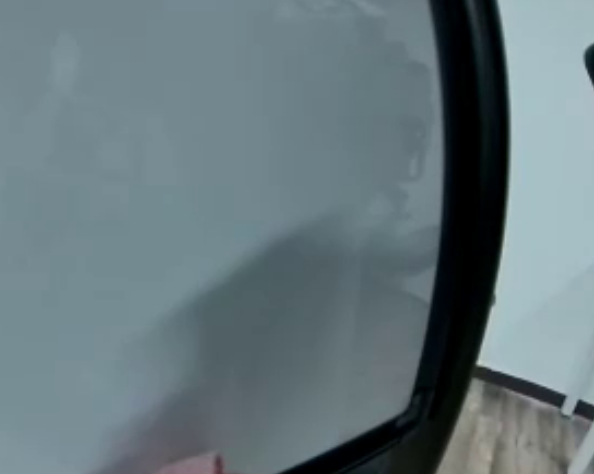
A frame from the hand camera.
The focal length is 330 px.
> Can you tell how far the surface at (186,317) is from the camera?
Approximately 3.7 inches.
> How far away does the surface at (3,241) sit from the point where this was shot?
Its depth is about 2.5 inches.
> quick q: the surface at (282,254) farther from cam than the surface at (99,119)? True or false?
True
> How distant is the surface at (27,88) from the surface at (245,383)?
The distance is about 4.3 inches.
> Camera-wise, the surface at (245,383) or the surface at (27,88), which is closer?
It's the surface at (27,88).
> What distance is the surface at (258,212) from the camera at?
Its depth is about 4.2 inches.
